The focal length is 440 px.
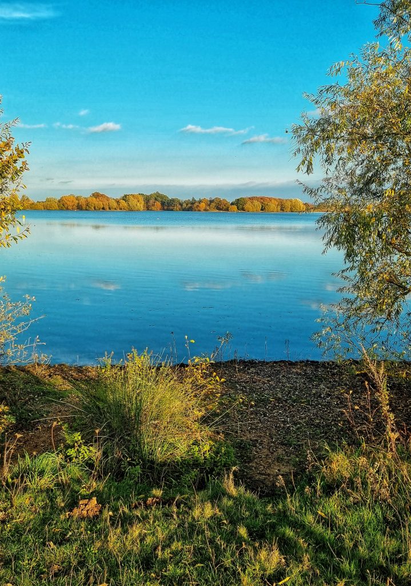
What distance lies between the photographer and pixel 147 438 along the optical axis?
4.95 m

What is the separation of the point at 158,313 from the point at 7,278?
9830 millimetres

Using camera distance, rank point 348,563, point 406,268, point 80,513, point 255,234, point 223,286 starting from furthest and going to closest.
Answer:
point 255,234, point 223,286, point 406,268, point 80,513, point 348,563

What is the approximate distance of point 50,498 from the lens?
13.8 feet

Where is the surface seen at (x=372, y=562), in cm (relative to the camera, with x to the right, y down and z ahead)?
(126, 202, 331)

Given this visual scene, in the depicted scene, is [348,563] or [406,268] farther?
[406,268]

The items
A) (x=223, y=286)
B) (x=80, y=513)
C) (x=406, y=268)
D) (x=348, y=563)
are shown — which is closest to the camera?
(x=348, y=563)

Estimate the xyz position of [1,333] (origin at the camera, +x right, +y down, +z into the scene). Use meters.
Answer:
(-3.26, 0.64, 7.05)

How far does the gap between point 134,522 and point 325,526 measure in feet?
5.28

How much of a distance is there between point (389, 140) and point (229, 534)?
20.9 ft

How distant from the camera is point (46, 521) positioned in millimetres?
3848

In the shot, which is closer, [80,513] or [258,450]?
[80,513]

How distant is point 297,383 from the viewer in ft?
25.4

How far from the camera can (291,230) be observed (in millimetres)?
61500

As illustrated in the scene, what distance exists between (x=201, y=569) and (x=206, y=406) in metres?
3.05

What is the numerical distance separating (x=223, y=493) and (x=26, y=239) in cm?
3965

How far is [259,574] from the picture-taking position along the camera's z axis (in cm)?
315

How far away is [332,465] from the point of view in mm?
4559

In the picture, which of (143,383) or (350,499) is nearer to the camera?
(350,499)

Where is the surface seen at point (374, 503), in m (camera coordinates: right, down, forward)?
(1.54, 1.92, 4.04)

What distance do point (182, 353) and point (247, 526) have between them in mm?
7578

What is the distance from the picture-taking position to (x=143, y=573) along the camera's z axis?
3186 mm

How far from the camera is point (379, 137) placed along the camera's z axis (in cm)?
722
